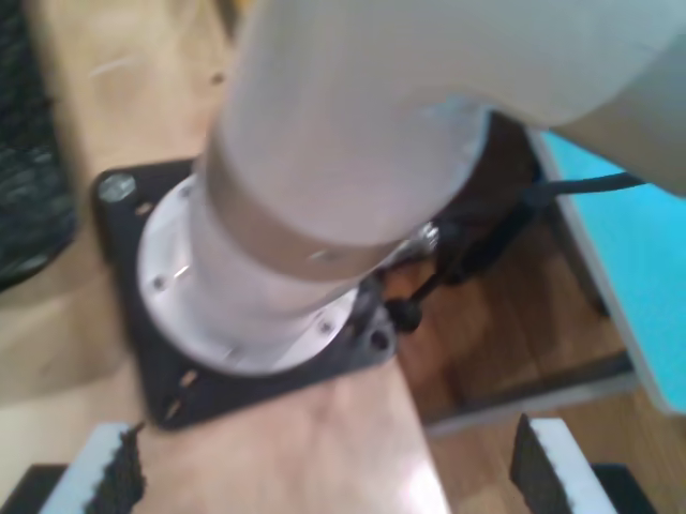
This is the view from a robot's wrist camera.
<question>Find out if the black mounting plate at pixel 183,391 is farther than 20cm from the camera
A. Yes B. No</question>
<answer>A</answer>
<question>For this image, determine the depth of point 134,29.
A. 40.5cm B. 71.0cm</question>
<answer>A</answer>
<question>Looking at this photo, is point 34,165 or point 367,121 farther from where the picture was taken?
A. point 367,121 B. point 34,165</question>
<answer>B</answer>
